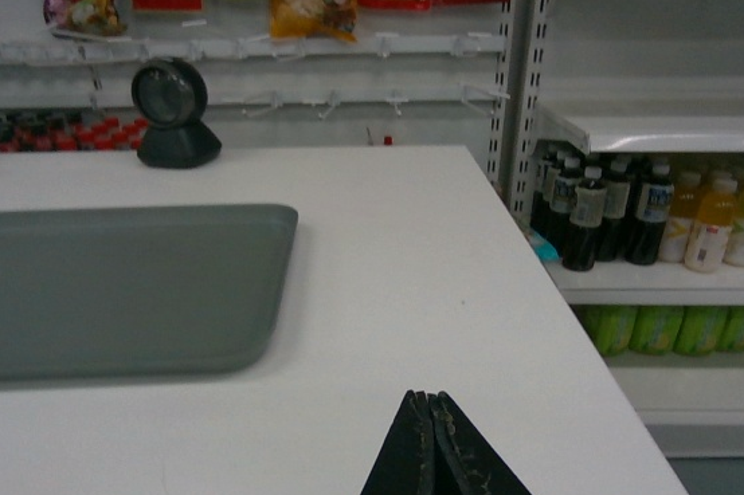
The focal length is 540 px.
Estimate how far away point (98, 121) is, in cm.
124.4
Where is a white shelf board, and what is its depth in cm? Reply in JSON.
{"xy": [614, 283], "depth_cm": 106.9}
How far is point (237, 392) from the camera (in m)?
0.316
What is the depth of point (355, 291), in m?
0.420
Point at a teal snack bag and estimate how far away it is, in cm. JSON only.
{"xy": [704, 322], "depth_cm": 124.4}
